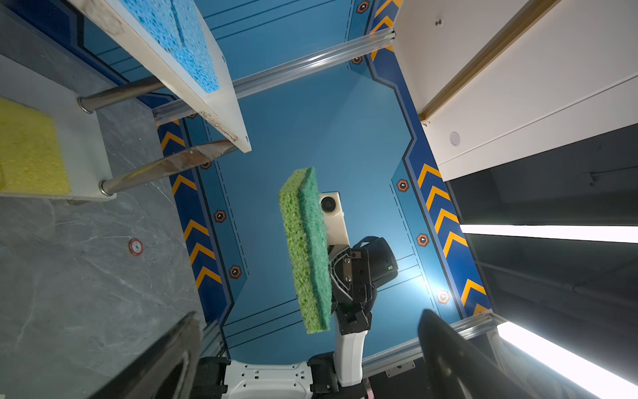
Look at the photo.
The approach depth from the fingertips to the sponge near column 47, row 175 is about two hundred thirty-nine millimetres.
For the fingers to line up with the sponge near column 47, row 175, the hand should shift three hundred seventy millimetres to the left.
